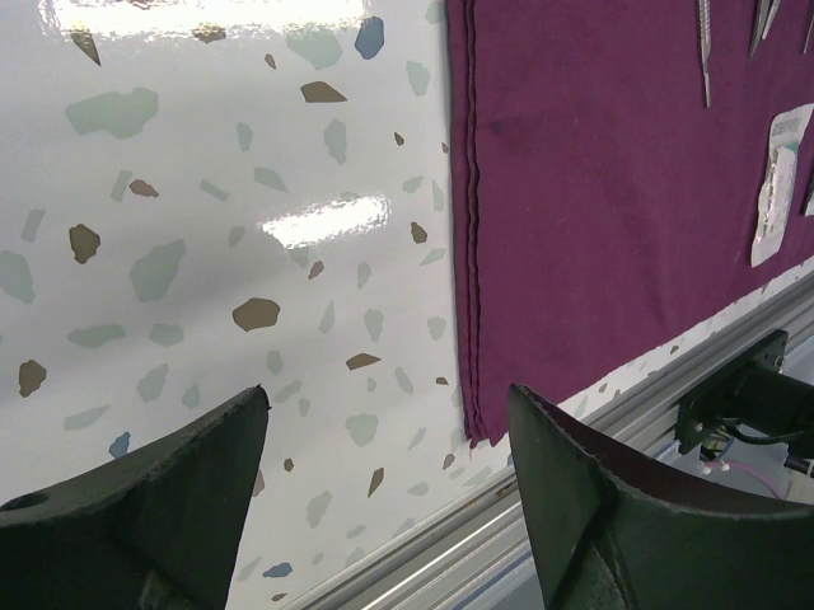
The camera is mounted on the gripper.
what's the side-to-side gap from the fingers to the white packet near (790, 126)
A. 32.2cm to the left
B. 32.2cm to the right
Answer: B
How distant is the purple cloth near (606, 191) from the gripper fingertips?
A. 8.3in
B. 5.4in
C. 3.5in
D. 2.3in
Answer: A
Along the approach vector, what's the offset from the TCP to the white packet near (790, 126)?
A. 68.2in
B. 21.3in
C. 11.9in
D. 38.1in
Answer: C
